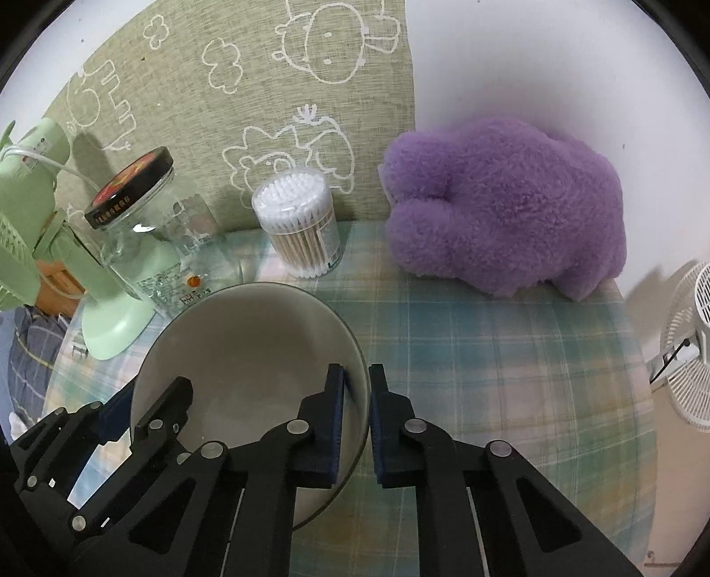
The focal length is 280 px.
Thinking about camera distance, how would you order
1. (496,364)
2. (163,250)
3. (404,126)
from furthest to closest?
1. (404,126)
2. (496,364)
3. (163,250)

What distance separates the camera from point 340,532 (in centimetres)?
11.1

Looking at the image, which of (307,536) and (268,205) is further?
(268,205)

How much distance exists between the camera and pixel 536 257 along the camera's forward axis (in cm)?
15.6

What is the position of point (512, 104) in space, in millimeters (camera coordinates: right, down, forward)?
(127, -152, 159)

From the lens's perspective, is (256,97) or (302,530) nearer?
(302,530)

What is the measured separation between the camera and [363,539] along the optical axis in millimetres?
107

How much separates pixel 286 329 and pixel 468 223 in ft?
0.434

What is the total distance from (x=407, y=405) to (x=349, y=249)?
0.172 m

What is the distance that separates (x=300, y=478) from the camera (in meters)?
0.062

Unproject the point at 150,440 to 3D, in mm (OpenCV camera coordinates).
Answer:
(-84, 61, 76)

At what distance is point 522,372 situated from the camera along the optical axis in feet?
0.509

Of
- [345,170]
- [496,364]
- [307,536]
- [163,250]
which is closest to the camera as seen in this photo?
[307,536]

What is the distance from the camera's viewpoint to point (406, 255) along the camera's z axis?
7.46 inches

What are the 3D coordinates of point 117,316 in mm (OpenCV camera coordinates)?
(-256, 25, 213)

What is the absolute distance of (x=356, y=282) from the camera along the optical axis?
219mm

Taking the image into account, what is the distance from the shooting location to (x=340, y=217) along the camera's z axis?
0.273 m

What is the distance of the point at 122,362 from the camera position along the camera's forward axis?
0.653 feet

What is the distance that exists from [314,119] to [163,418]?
23.1cm

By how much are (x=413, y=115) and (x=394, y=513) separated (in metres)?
0.275

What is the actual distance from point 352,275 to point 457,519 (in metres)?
0.194

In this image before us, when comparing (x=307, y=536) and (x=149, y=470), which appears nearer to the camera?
(x=149, y=470)

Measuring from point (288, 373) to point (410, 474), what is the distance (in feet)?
0.347
